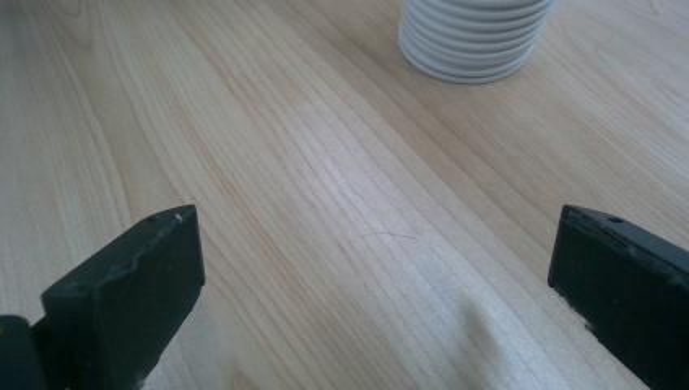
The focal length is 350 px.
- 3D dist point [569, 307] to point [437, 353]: 5.1 cm
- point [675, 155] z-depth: 15.6 cm
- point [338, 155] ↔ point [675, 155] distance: 14.9 cm
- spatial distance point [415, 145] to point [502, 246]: 5.9 cm
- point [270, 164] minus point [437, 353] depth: 4.2 cm
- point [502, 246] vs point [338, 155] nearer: point [502, 246]
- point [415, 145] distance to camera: 16.5 cm
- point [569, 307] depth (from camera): 12.7 cm
